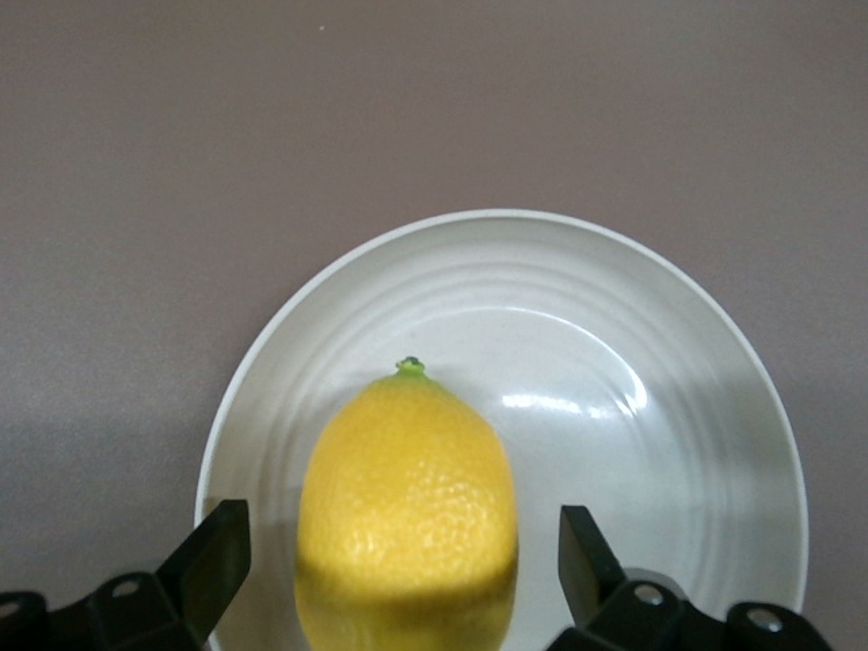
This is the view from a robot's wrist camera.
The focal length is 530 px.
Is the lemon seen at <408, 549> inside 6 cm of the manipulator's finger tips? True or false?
true

